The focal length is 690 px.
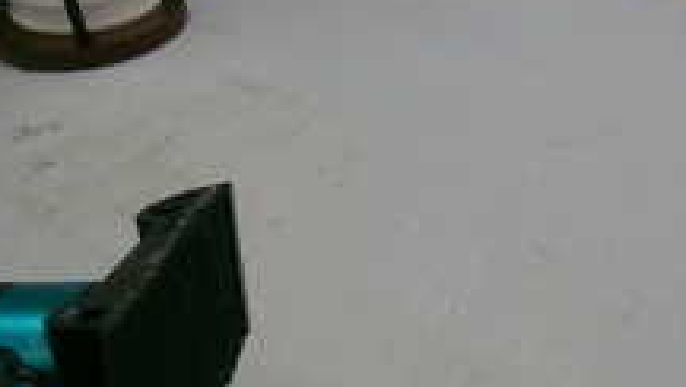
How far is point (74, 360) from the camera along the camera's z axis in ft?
0.232

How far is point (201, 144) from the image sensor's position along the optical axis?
0.315 m

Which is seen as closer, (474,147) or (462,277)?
(462,277)

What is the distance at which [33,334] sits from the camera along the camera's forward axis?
82 mm

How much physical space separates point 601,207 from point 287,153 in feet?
0.438

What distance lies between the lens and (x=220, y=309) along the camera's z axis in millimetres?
103

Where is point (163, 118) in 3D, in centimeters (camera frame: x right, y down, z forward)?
(-8.1, -3.3, 33.5)

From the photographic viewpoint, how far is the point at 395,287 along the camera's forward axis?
9.32 inches

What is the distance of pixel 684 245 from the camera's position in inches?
9.50

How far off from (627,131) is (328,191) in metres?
0.138

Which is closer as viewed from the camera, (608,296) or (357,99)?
(608,296)

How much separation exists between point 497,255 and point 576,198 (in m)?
0.048

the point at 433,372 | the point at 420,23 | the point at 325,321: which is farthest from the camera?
the point at 420,23

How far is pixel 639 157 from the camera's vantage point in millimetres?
287

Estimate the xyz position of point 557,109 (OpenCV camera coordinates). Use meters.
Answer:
(0.102, -0.040, 0.321)

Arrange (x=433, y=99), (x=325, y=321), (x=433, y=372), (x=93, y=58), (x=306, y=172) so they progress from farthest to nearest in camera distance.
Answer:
(x=93, y=58) → (x=433, y=99) → (x=306, y=172) → (x=325, y=321) → (x=433, y=372)

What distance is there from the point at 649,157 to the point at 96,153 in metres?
0.238

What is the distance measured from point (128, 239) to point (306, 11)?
0.680ft

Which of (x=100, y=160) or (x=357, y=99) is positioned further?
(x=357, y=99)

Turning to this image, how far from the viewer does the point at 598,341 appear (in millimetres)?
210

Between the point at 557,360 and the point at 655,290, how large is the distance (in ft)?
0.162

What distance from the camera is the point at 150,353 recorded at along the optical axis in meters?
0.080

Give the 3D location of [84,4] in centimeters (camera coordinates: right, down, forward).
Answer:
(-12.7, -9.3, 37.4)
